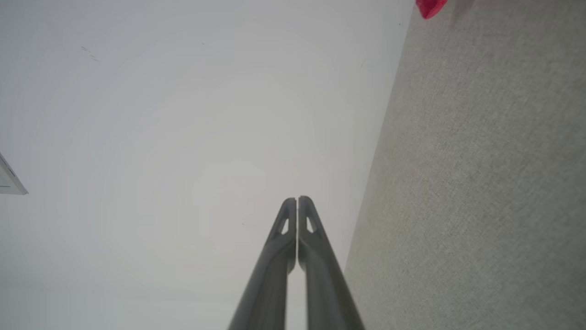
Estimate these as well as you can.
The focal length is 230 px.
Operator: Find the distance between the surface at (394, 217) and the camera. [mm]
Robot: 300
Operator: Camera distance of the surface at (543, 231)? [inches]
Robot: 4.8
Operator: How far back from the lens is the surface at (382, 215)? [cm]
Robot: 34.7
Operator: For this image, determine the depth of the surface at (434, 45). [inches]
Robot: 9.2
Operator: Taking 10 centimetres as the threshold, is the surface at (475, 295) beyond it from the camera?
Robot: Yes
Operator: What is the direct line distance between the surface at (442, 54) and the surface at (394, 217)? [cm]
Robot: 19.7
